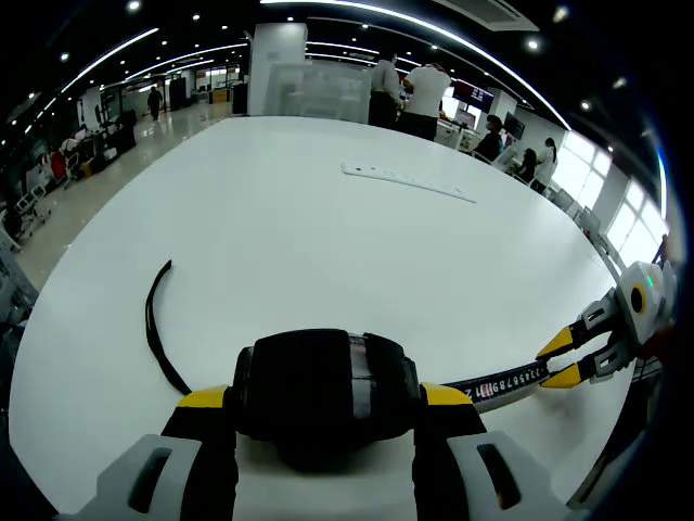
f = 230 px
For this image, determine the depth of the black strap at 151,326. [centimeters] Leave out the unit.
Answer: 14.3
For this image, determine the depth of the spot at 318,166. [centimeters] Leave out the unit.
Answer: 37.6
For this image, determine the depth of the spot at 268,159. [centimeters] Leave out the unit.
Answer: 38.3
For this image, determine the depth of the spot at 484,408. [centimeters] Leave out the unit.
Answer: 13.2
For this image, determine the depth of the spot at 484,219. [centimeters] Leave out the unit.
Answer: 35.4
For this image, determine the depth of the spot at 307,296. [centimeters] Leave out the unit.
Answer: 19.1
